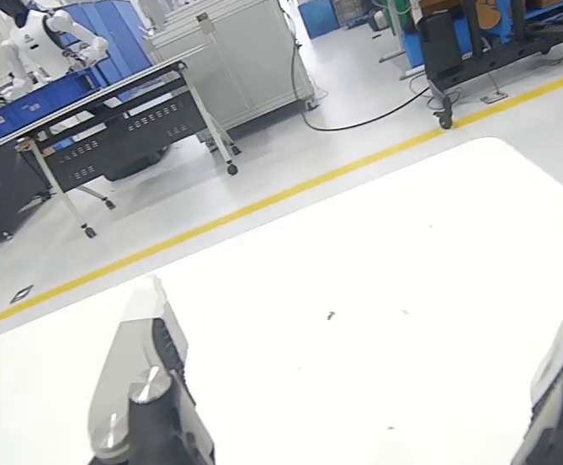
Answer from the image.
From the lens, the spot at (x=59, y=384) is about 18 inches away.
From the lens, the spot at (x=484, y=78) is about 90 inches away.
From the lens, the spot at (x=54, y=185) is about 108 inches away.
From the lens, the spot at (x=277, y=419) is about 12 inches away.
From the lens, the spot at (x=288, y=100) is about 126 inches away.
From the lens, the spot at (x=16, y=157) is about 155 inches away.
